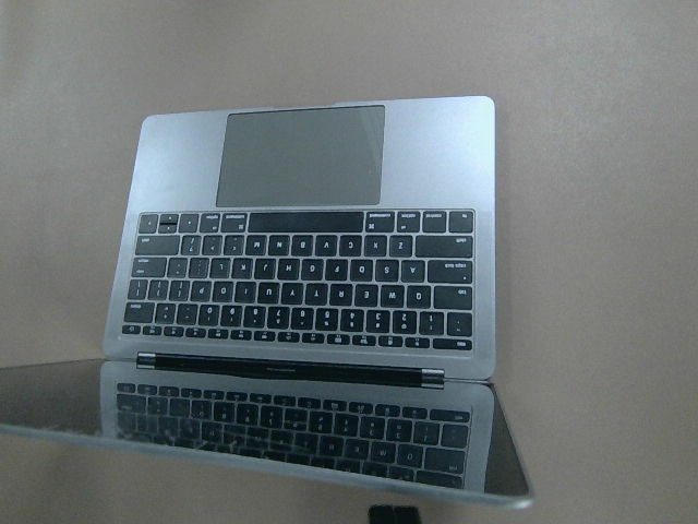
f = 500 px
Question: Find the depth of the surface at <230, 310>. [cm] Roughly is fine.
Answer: ~39 centimeters

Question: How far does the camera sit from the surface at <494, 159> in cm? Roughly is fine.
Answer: ~38 centimeters

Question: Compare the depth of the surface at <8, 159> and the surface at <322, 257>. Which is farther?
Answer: the surface at <8, 159>

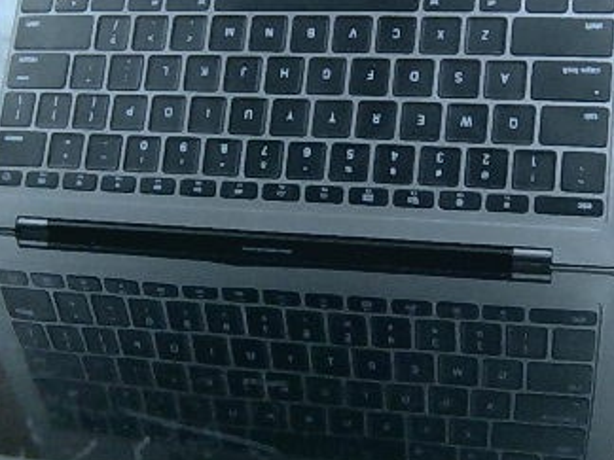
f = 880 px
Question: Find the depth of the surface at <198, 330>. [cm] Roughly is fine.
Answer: ~26 centimeters

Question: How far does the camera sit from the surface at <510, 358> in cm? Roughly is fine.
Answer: ~23 centimeters

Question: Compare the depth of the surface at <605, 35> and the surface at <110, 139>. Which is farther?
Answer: the surface at <110, 139>

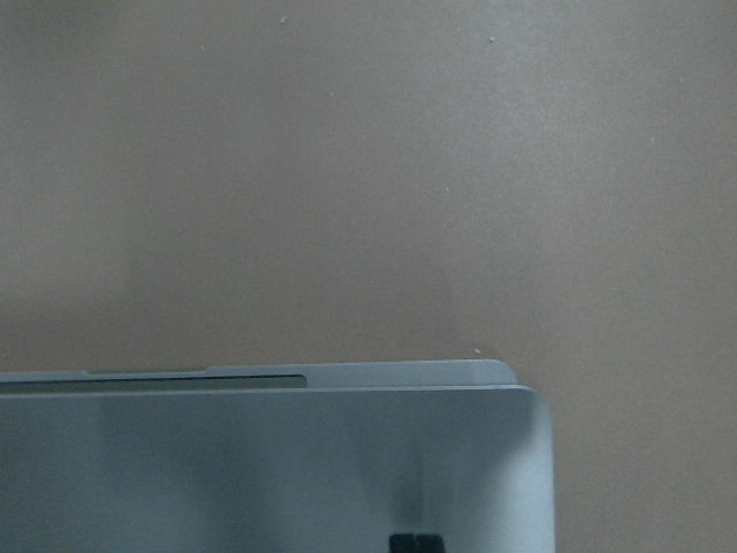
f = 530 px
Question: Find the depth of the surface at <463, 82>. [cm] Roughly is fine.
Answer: ~24 centimeters

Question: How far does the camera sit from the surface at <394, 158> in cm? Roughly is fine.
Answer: ~24 centimeters

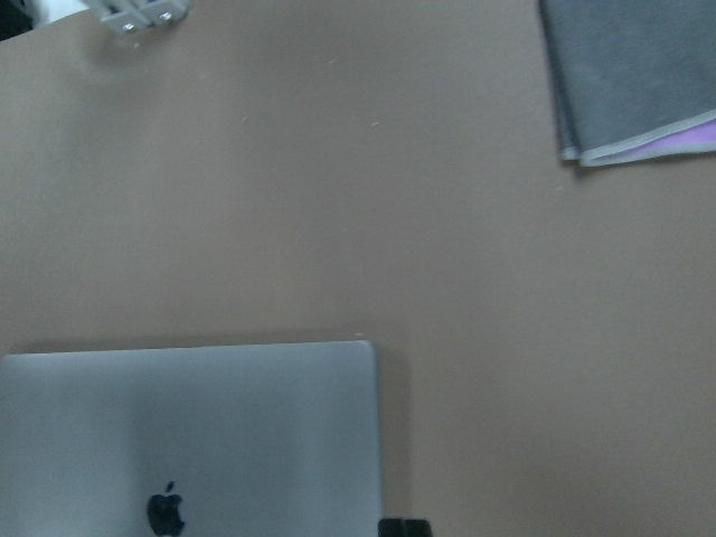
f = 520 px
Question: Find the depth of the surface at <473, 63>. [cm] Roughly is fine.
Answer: ~34 centimeters

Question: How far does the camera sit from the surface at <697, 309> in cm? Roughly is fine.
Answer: ~29 centimeters

